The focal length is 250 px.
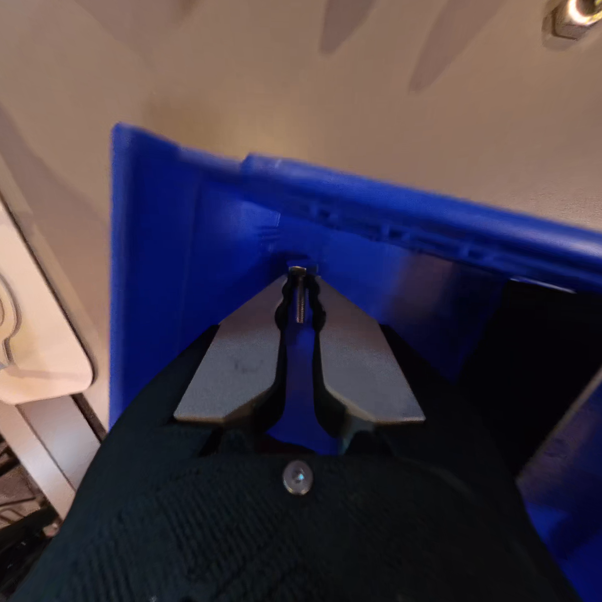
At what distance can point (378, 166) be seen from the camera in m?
0.139

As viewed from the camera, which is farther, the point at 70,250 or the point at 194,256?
the point at 70,250

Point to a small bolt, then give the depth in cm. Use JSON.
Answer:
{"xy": [298, 298], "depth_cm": 14.4}

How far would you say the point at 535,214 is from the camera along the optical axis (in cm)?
12.9

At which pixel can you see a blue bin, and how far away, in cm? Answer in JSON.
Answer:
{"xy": [424, 208], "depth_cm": 5.3}

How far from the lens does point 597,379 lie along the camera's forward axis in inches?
2.98

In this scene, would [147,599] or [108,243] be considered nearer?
[147,599]

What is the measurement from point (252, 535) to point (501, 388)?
0.121 meters

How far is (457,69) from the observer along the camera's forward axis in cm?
12.0

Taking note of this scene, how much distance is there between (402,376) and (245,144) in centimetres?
15.3

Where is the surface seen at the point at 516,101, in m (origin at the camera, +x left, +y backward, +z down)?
(-0.101, -0.118, -0.093)

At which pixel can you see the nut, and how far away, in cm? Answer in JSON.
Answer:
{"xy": [574, 13], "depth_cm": 10.3}

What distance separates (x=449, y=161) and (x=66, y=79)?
243 millimetres

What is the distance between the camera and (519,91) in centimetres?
11.7

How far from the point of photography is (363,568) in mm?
39

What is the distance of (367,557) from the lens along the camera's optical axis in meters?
0.040

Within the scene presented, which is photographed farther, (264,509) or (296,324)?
(296,324)

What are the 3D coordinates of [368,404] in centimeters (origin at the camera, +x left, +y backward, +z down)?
(-1.8, -6.8, 2.8)

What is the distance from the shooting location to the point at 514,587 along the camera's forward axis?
3.8cm

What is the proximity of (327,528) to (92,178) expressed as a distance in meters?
0.244
